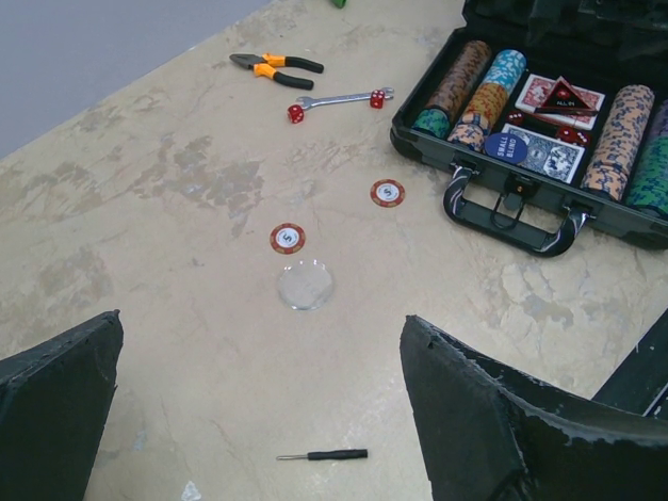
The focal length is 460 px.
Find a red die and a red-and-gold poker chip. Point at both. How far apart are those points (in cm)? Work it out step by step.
Red die: pixel (296, 112), depth: about 61.2 cm
Red-and-gold poker chip: pixel (287, 237), depth: about 52.4 cm
Difference in the image plane: about 17.0 cm
Depth difference = 61.2 - 52.4 = 8.8 cm
Straight-line distance = sqrt(difference in the image plane^2 + depth difference^2) = sqrt(17.0^2 + 8.8^2) = 19.1 cm
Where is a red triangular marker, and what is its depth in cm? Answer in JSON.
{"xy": [563, 101], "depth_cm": 55.5}
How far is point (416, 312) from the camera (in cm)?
46.5
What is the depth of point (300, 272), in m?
0.500
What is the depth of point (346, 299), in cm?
48.0
